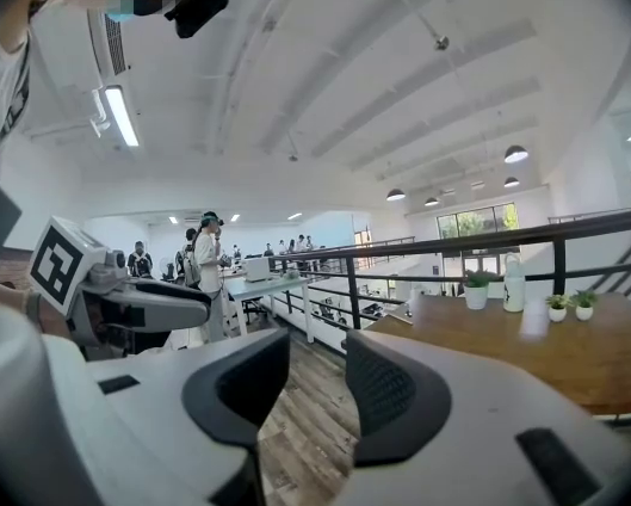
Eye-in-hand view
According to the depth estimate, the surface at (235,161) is 12.1ft from the camera.
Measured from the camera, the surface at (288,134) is 11.5ft away.
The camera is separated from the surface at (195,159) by 10.5ft.
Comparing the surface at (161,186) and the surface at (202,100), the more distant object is the surface at (161,186).
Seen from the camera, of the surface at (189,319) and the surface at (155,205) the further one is the surface at (155,205).
